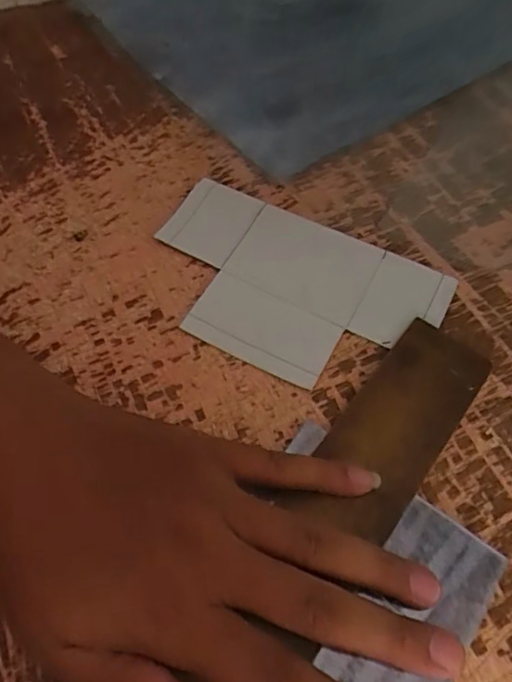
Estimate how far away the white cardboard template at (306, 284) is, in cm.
30.4
